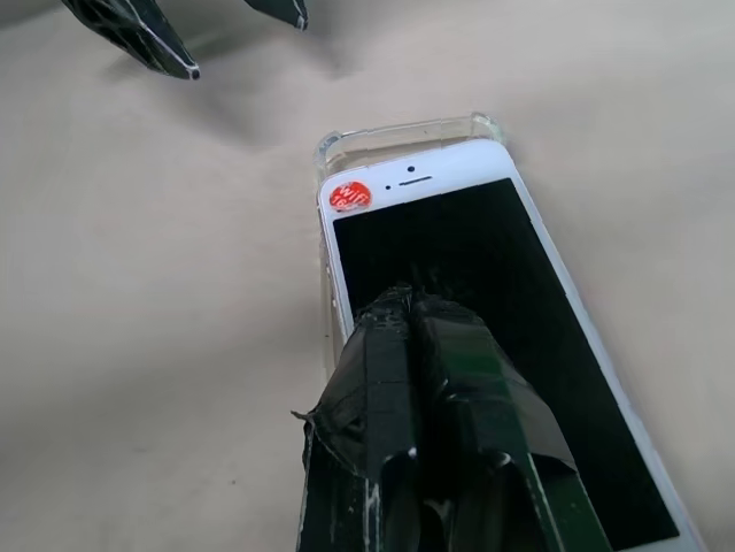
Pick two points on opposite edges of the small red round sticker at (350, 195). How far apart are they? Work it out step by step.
Physical span ≈ 1.2 cm
Endpoints: (330, 199), (370, 192)
Apparent span = √((370 - 330)² + (199 - 192)²) = 41 px
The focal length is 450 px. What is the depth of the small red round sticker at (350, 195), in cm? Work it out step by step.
Depth = focal length · physical span / apparent span = 450 · 1.2 / 41 = 13.2 cm
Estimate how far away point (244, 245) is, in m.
0.138
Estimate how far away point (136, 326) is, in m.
0.129
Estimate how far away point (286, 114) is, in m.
0.161
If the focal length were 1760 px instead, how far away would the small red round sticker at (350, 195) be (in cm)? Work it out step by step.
Depth = focal length · physical span / apparent span = 1760 · 1.2 / 41 = 51.5 cm
